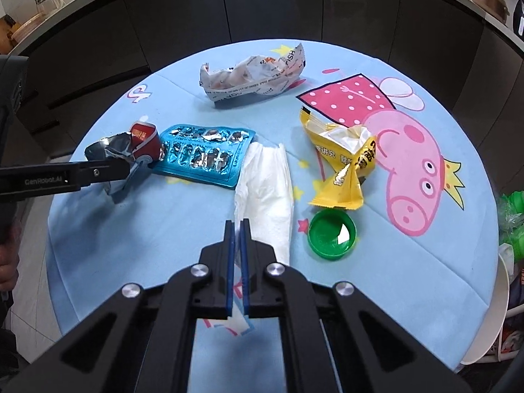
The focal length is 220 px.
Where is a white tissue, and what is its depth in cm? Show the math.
Location: (264, 191)
Opposite edges: (235, 201), (293, 204)
Size in pixels = √((293 − 235)² + (204 − 201)²) = 58 px
True size ≈ 4.5 cm
Distance from the camera = focal length × true size ÷ size in pixels = 220 × 4.5 ÷ 58 = 17.1 cm
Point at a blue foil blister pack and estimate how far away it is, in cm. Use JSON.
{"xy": [200, 154], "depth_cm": 20.3}
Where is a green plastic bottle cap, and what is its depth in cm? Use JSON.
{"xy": [332, 229], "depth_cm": 15.4}
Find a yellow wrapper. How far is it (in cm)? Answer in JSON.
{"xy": [342, 189], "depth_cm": 15.0}
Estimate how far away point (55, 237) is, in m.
0.178
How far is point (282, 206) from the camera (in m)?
0.163
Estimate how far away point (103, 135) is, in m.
0.263
